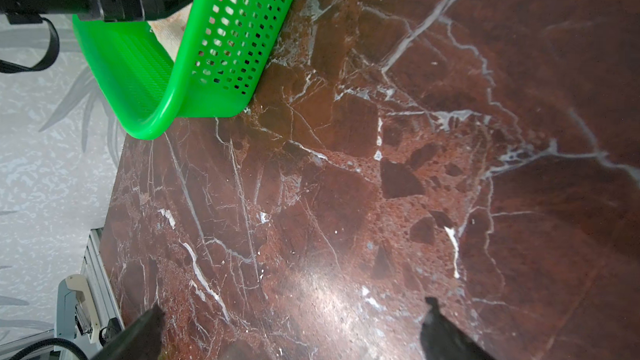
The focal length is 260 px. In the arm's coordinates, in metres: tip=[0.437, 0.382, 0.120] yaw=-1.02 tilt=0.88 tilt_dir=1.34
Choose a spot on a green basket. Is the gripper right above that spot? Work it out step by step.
Green basket: pixel (155, 89)
Going straight down, the gripper lands at: (387, 266)
Gap right in the image ≈ -0.216 m
Gap up in the image ≈ 0.151 m
Image right, in the arm's axes = (cos(yaw), sin(yaw)) = (cos(-1.02), sin(-1.02)) = (0.523, -0.852)
Image up, in the arm's axes = (-sin(yaw), cos(yaw)) = (0.852, 0.523)
Move = gap right * image right + gap up * image up = -0.216 * (0.523, -0.852) + 0.151 * (0.852, 0.523) = (0.016, 0.263) m
Target = tip + move = (0.437, 0.382) + (0.016, 0.263) = (0.453, 0.645) m
Distance to move = sqrt(0.016^2 + 0.263^2) = 0.263 m
Lined up (within 0.02 m)? 0.263 >= 0.02, so no
